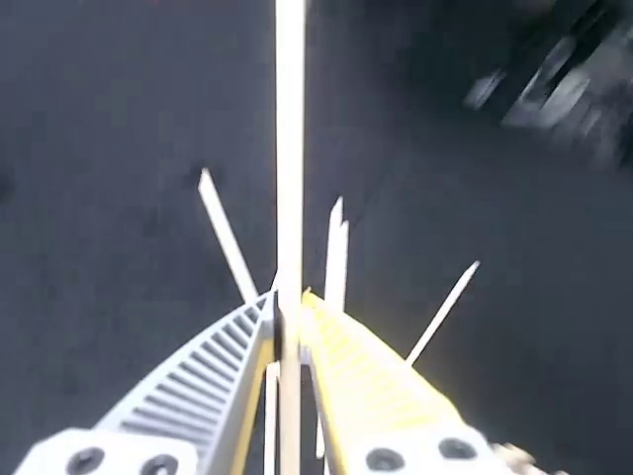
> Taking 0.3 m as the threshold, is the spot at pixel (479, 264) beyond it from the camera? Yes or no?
Yes.
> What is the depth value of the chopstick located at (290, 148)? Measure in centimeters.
Somewhere near 12.3 cm.
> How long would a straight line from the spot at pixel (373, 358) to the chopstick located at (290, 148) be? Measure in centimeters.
Just about 5.9 cm.
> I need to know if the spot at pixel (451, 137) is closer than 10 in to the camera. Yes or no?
No.
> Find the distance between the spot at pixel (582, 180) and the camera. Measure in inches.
It's about 17.2 in away.
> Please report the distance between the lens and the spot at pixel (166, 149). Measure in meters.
About 0.405 m.
